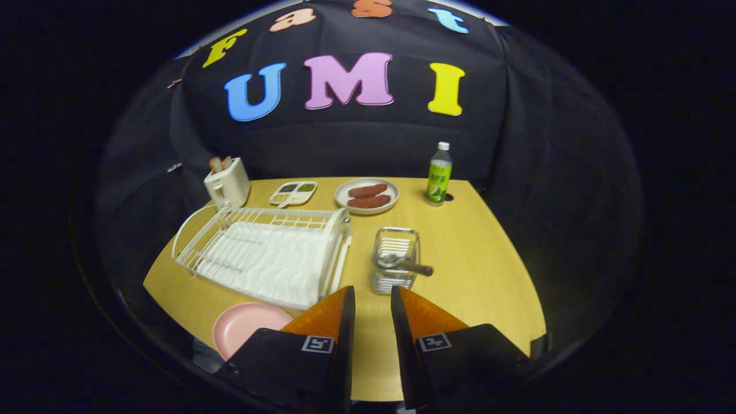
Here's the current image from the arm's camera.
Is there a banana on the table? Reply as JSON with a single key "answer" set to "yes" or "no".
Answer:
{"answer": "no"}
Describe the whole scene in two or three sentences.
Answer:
A light wooden table stands in front of a black cloth backdrop decorated with colourful letters. On the table are a white dish rack, a white toaster with bread in it, a divided dish, a plate with two reddish-brown pieces of food, a green-labelled bottle, a metal wire basket with a utensil, and a pink plate. The dark and orange fingers of a gripper reach in from the bottom.
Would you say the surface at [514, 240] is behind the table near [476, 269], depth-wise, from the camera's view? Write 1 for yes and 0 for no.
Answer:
1
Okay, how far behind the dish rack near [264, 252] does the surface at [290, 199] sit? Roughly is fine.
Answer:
20 cm
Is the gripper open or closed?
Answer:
Open, with nothing held
